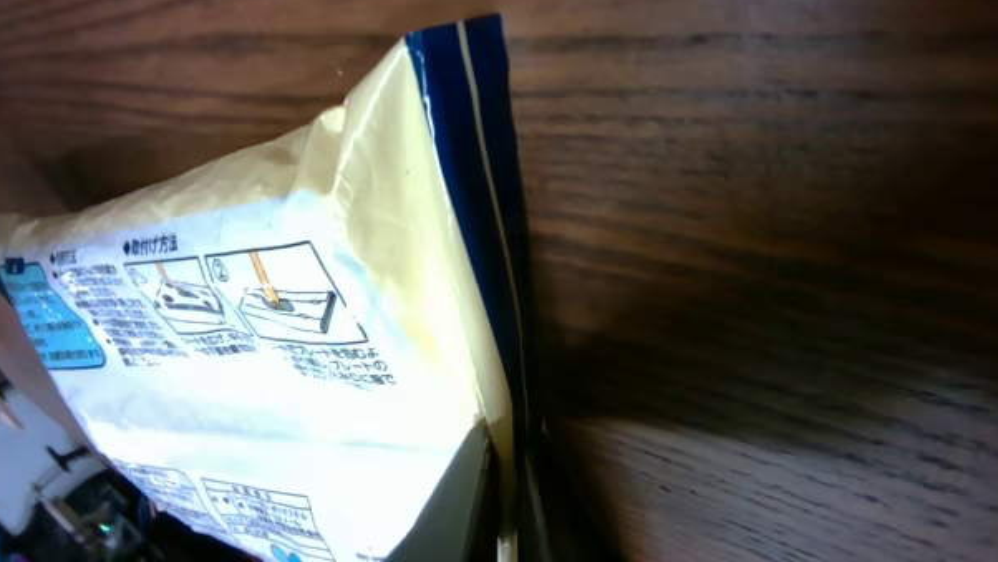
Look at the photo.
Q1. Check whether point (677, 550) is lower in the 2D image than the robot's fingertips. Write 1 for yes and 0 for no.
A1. 1

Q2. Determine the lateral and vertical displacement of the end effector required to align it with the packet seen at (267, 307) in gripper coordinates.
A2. left: 4.6 centimeters / up: 2.1 centimeters

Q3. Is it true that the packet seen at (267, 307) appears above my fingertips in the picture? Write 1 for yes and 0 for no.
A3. 1

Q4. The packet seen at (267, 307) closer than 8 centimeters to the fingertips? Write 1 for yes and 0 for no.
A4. 1

